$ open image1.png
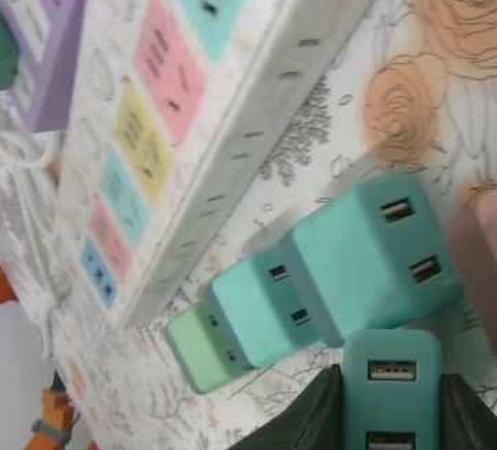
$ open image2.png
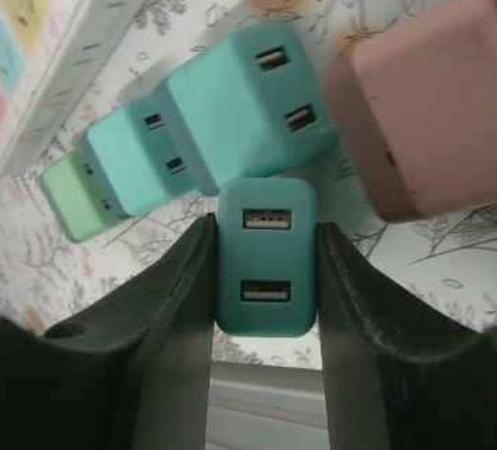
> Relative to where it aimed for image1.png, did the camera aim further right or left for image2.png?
Right
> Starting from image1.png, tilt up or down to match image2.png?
Down
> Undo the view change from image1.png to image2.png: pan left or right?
Left
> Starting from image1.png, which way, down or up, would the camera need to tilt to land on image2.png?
Down
